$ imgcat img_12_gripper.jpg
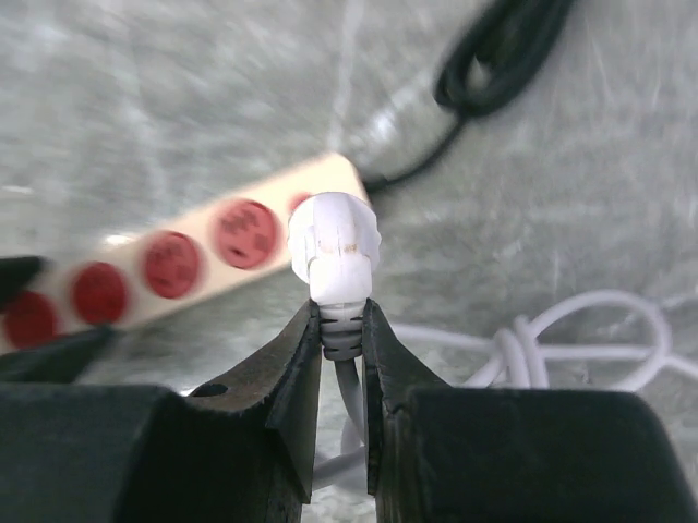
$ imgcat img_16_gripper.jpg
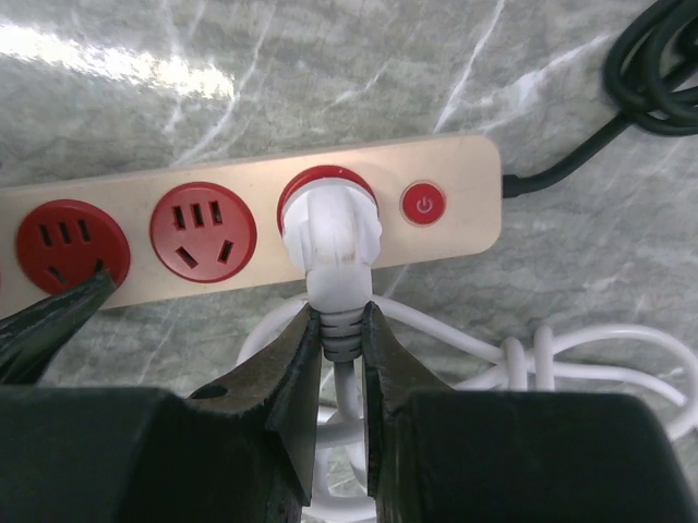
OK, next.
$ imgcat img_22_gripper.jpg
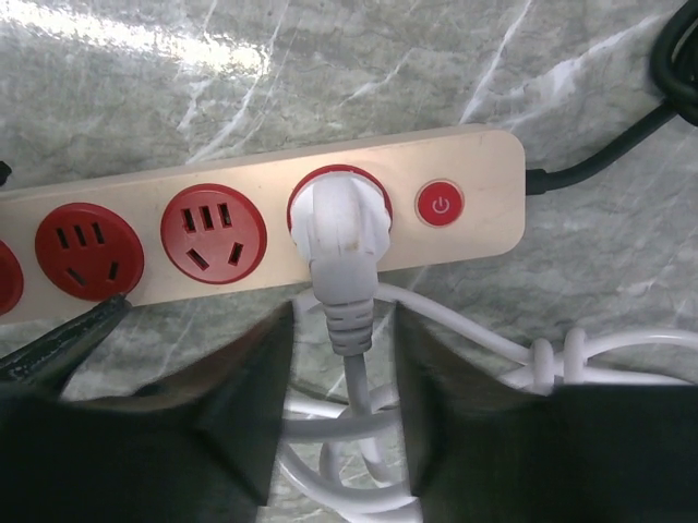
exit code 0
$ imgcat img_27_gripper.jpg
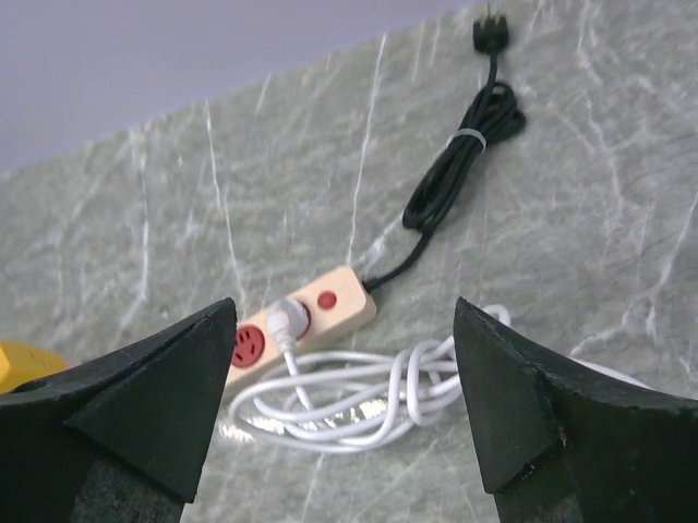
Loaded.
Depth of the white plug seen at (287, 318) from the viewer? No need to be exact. 326 mm
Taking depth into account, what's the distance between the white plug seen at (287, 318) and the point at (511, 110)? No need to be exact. 268 mm
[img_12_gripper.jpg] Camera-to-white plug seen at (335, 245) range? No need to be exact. 128 mm
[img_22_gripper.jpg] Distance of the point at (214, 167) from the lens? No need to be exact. 149 mm
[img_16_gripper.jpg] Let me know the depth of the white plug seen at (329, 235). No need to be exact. 128 mm
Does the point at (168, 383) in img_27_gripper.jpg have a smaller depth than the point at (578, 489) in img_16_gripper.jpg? nope
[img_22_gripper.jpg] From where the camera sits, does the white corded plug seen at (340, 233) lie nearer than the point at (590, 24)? yep
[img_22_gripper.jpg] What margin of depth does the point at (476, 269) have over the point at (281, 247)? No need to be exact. 38 mm
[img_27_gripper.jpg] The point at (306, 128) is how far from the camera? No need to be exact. 479 mm
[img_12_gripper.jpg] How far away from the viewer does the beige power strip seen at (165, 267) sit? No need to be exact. 230 mm
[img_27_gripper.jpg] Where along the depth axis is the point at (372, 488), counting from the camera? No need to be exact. 315 mm
